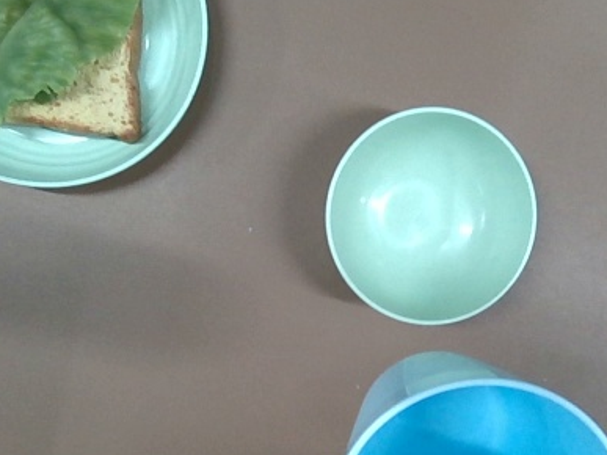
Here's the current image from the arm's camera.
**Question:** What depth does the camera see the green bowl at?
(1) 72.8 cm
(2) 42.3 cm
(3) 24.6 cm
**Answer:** 2

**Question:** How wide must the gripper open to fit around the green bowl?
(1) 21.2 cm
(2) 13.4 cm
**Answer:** 2

